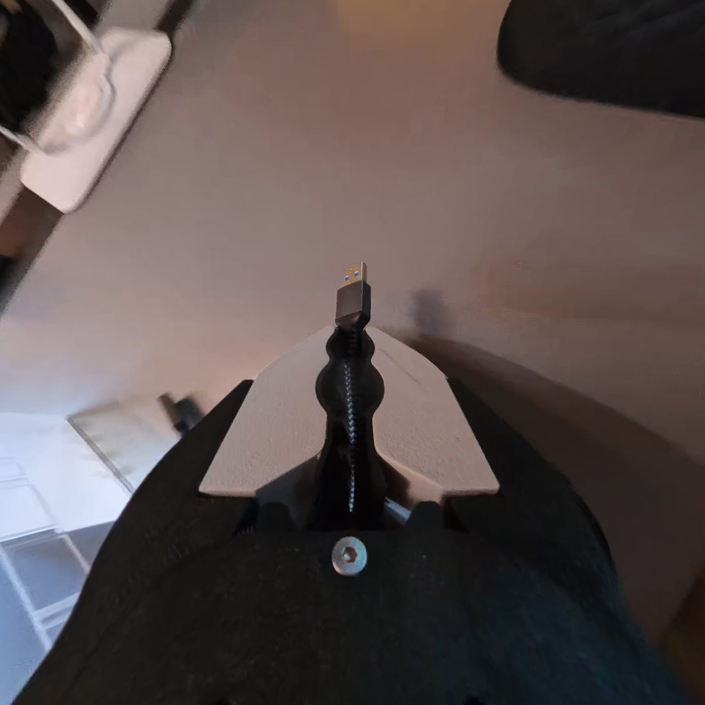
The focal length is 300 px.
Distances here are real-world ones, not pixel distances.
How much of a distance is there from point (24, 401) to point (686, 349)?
19.40 inches

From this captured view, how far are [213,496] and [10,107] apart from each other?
1.75 metres

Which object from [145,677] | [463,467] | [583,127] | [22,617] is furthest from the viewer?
[583,127]

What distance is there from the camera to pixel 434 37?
212mm

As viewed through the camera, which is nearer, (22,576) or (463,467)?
(463,467)

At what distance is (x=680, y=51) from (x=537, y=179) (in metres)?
0.07

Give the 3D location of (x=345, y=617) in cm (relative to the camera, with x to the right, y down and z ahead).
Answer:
(-0.1, 3.8, 4.3)

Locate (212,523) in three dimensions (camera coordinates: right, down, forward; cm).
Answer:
(-2.7, 3.3, 5.8)

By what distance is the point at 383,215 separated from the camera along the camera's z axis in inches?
7.74

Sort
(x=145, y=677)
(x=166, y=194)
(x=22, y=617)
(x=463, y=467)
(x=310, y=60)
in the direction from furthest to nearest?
(x=166, y=194) → (x=310, y=60) → (x=22, y=617) → (x=463, y=467) → (x=145, y=677)

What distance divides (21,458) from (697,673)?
36.5 centimetres

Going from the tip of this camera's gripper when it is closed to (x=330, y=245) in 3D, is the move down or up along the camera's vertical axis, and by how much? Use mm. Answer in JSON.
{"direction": "up", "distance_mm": 65}

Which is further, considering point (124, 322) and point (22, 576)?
point (124, 322)

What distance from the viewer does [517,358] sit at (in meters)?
0.15

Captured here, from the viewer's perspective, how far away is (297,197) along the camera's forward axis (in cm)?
22.5

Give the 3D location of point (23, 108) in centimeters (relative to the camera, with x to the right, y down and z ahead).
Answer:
(-120.4, -89.2, 108.1)

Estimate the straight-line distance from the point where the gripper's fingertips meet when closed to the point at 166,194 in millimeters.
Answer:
262

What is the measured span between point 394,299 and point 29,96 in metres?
1.81

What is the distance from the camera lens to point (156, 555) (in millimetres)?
53

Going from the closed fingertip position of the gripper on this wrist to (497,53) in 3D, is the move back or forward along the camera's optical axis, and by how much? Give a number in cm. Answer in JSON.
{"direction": "forward", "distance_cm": 4.3}

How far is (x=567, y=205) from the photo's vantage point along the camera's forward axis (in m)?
0.16

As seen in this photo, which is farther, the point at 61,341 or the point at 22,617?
the point at 61,341

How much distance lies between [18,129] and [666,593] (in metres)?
2.24

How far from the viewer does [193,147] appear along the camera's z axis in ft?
0.92

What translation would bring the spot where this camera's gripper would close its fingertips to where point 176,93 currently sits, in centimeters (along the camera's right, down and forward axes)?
(-18.2, -25.9, 16.3)

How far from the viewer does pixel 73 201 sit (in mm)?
324

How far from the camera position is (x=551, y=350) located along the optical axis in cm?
14.8
